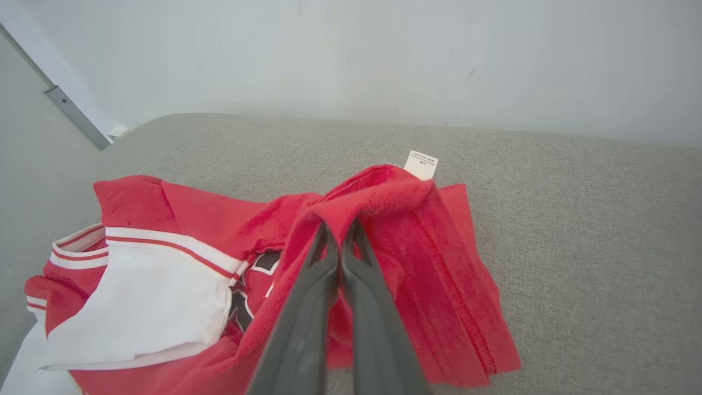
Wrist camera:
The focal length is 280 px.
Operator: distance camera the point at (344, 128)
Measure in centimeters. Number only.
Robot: 31.8
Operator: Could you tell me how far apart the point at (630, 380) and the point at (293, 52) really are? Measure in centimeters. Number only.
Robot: 54.4
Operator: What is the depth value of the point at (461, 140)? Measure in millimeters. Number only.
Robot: 281
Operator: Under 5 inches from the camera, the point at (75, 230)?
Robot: nope
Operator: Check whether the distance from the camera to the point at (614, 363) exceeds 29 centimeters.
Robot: nope
